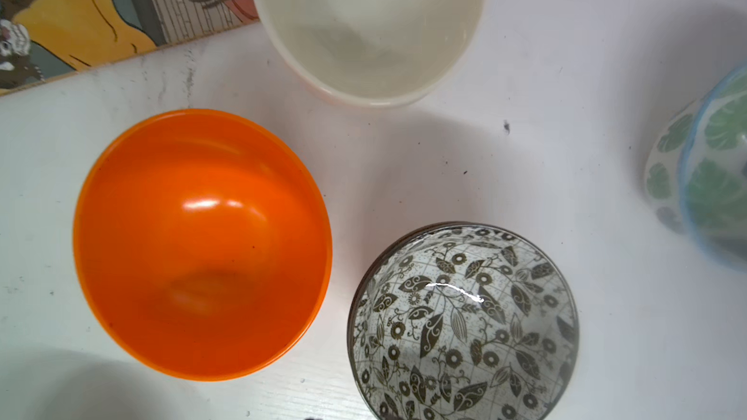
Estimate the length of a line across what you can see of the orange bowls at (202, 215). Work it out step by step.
Actual span ≈ 11.3 cm
Edge pixels: (202, 109), (202, 381)
Apparent span = 381 - 109 = 272 px
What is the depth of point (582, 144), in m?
0.235
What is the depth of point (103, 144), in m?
0.203
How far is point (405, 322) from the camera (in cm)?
21.1
